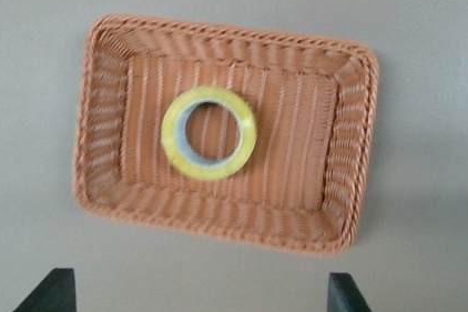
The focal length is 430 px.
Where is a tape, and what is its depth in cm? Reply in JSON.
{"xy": [183, 157], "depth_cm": 53.0}
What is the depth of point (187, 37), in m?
0.51
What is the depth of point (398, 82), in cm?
53.0
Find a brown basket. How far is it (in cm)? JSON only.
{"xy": [308, 87], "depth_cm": 54.0}
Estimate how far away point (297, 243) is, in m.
0.50
